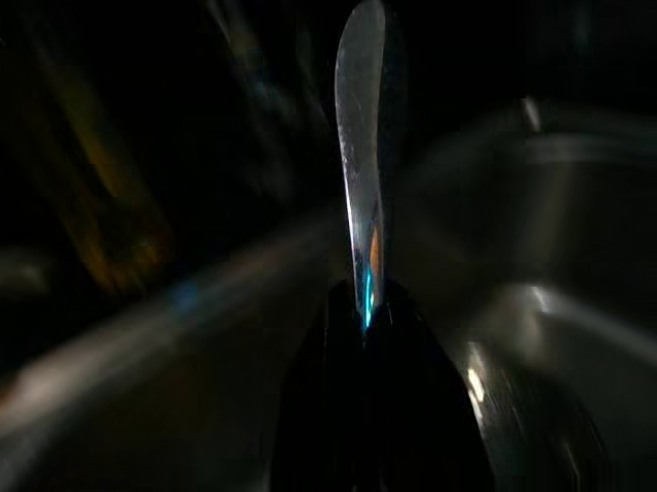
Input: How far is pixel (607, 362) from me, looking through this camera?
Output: Roughly 37.5 cm.
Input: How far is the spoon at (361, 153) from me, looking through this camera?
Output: Roughly 9.9 cm.
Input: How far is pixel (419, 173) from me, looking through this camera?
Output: Roughly 33.7 cm.
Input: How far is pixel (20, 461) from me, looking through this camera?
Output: Roughly 20.7 cm.
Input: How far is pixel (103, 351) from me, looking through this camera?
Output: Roughly 23.9 cm.
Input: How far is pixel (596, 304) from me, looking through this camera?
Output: Roughly 39.9 cm.
